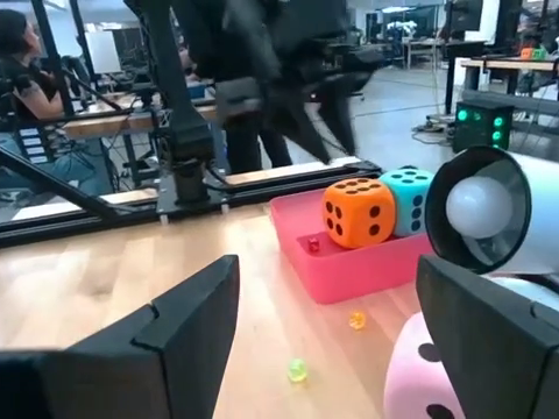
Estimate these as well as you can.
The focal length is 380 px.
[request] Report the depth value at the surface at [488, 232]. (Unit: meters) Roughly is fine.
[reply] 0.33 m
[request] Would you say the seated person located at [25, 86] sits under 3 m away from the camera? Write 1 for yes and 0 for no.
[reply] 1
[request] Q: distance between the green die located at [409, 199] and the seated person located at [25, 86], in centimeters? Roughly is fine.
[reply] 196 cm
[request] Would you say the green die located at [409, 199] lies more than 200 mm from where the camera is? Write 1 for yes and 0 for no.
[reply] 1
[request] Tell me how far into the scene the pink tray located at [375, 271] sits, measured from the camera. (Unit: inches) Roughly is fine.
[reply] 17 in
